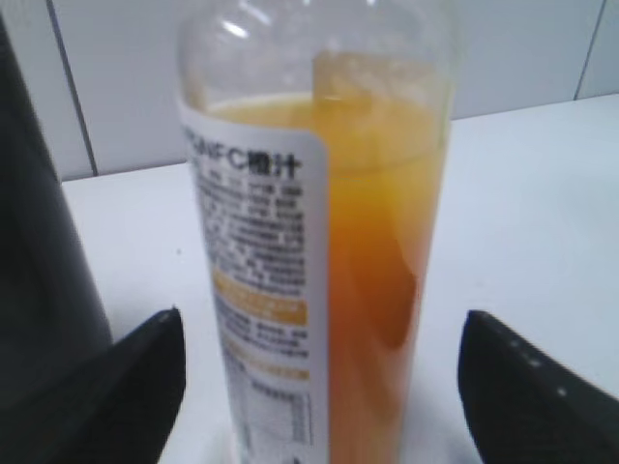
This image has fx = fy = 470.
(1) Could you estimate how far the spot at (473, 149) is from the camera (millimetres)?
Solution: Around 373 mm.
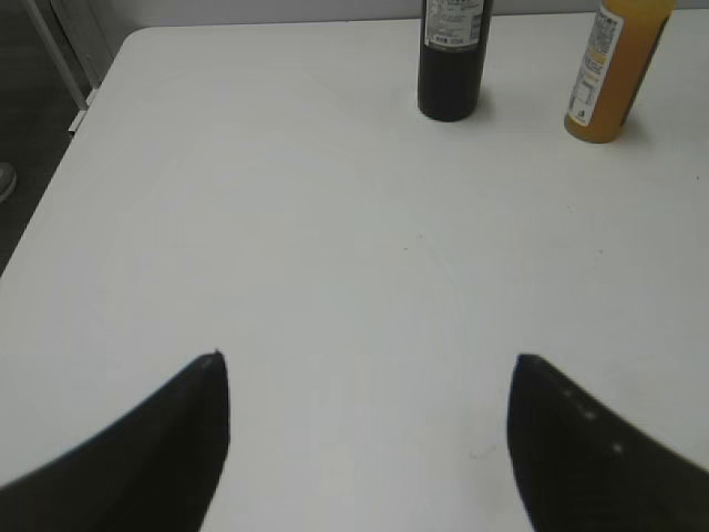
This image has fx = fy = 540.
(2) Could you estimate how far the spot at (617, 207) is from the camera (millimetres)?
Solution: Around 422 mm.
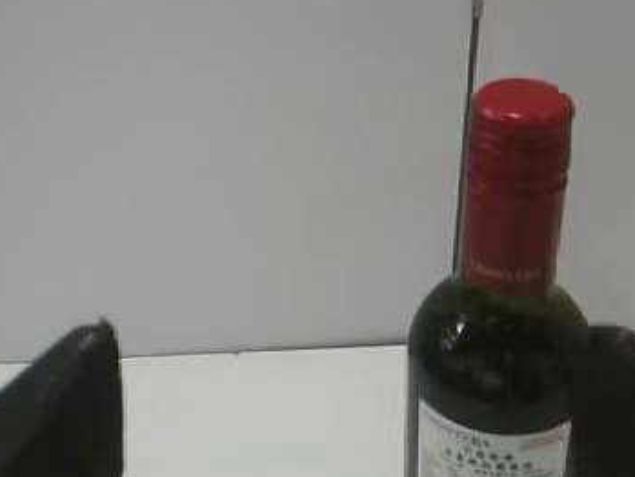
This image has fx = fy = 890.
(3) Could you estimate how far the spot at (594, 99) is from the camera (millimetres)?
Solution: Around 428 mm.
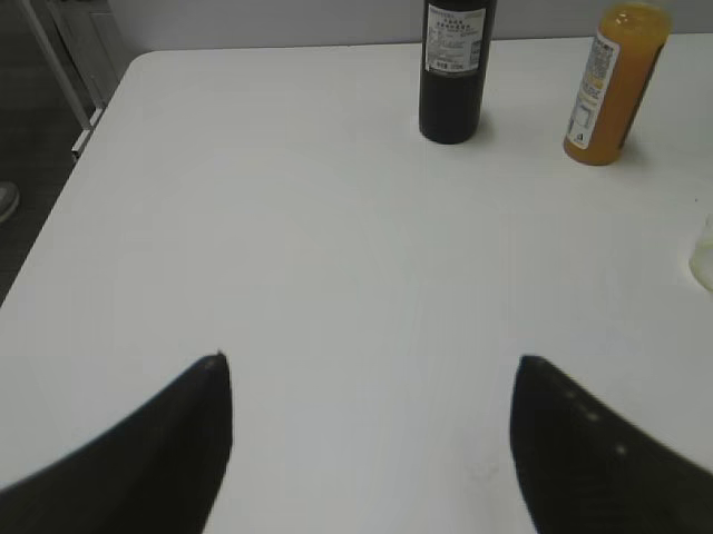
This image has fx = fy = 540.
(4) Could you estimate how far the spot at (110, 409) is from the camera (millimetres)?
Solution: Around 339 mm.
